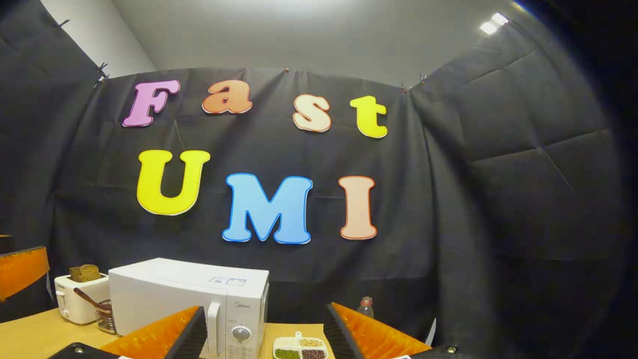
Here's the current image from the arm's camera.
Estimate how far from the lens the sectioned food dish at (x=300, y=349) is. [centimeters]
around 48.0 cm
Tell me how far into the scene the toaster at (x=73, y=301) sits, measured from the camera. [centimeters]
around 29.7 cm
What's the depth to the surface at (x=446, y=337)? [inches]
around 24.3 in
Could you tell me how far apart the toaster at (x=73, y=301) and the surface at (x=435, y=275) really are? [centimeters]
around 131.6 cm
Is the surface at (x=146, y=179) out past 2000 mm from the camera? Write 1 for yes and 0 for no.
0
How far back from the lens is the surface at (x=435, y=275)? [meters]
around 0.872 m
